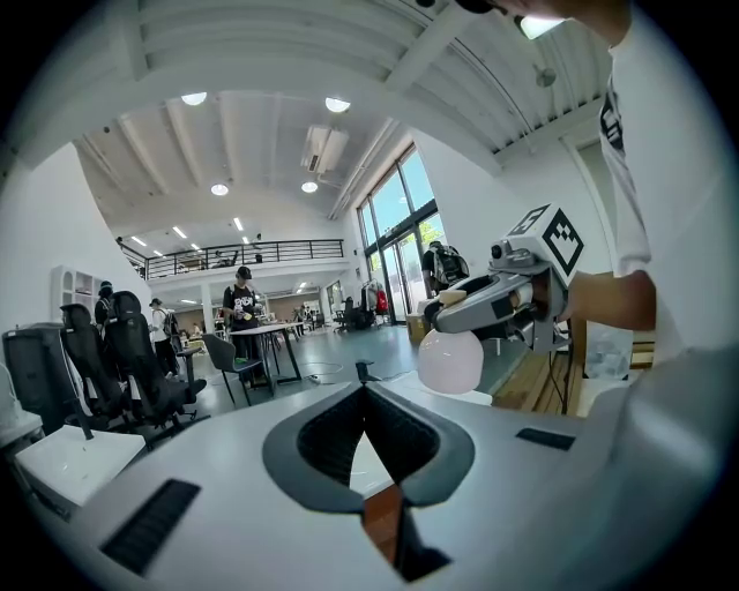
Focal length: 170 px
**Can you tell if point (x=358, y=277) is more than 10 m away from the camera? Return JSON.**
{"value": false}

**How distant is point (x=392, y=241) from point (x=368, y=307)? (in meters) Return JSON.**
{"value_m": 2.0}

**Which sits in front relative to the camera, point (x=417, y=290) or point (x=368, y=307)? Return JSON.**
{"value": "point (x=417, y=290)"}

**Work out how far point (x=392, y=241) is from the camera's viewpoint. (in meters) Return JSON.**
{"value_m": 4.6}

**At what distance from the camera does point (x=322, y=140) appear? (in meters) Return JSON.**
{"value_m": 3.5}

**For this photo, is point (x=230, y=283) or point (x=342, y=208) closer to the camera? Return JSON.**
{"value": "point (x=230, y=283)"}

